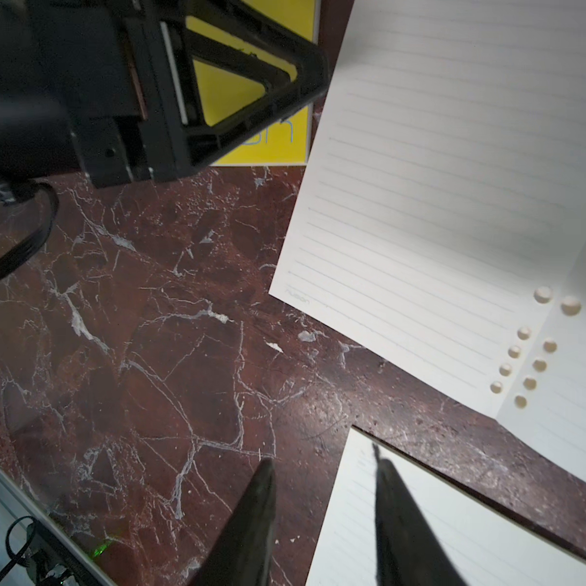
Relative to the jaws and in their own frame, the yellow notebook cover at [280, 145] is 2.9 cm left, 7.1 cm up and 16.0 cm forward.
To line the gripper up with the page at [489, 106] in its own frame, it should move 7.8 cm right and 9.0 cm up.
